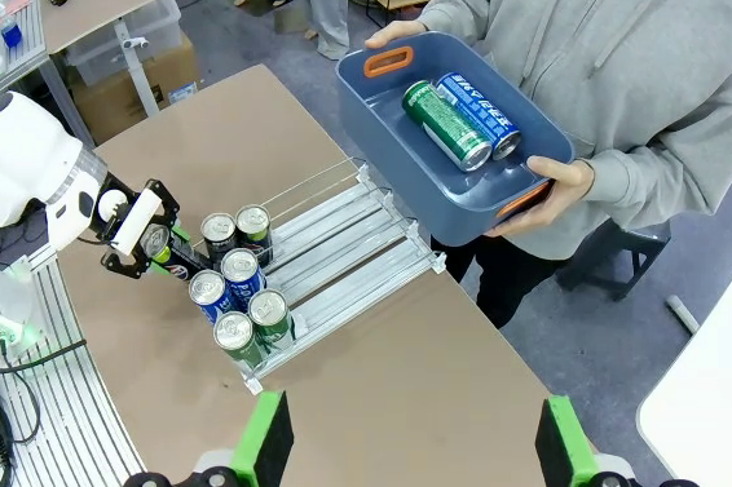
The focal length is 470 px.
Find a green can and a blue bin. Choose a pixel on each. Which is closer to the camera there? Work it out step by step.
Green can: at (461, 138), depth: about 55.5 cm
Blue bin: at (428, 52), depth: about 62.0 cm
Depths: 55.5 < 62.0
Answer: green can
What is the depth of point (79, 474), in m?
0.68
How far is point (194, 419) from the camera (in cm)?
64.0
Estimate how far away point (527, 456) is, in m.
0.67
